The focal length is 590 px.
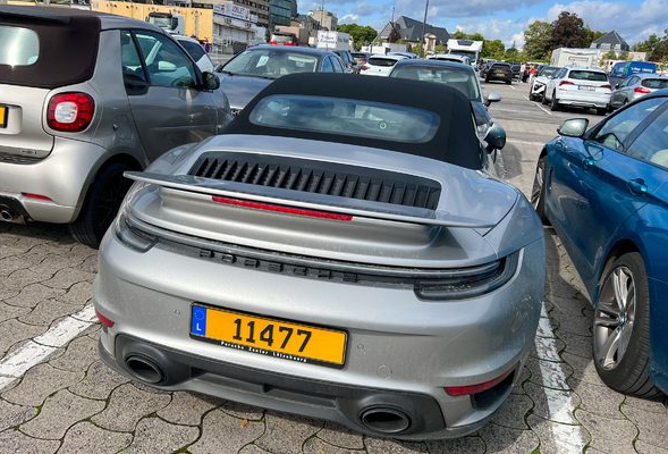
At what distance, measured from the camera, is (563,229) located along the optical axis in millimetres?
4214

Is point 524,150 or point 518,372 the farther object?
point 524,150

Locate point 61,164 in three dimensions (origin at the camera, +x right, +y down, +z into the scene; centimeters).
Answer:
(-170, -39, 366)

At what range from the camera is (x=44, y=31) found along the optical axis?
12.4 ft

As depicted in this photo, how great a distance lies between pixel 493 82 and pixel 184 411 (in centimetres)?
4117

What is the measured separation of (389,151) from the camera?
2515mm

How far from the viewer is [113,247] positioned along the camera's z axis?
215 cm

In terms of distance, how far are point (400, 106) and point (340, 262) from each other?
1.34 meters

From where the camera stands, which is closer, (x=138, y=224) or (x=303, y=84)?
(x=138, y=224)

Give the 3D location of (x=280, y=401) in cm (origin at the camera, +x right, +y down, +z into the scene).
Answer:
(-18, 60, 202)

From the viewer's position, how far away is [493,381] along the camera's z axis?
6.68ft

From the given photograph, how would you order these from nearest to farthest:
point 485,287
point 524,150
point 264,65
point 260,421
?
point 485,287 → point 260,421 → point 264,65 → point 524,150

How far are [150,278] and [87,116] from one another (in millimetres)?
2195

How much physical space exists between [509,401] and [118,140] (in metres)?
3.01

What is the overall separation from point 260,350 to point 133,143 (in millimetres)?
2780

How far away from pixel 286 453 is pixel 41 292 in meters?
2.05

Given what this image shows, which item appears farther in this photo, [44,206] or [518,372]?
[44,206]

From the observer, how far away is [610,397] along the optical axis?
9.43 feet

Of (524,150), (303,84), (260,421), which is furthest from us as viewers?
(524,150)

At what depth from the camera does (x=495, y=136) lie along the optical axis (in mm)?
3956

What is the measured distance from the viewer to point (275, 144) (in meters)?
2.47

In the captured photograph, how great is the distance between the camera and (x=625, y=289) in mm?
2911

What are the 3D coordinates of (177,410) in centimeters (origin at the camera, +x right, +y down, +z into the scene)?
(-66, 77, 248)
